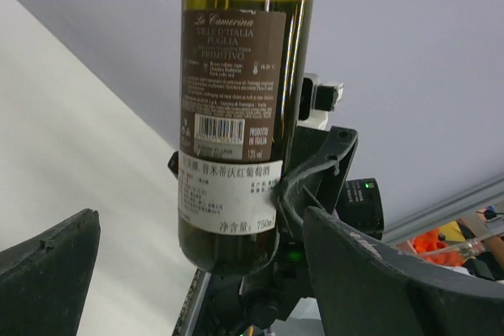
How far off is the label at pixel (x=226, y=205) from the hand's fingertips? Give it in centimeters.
6.1 cm
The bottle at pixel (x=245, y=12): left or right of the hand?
Right
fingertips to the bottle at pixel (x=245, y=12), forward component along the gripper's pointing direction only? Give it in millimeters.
87 mm
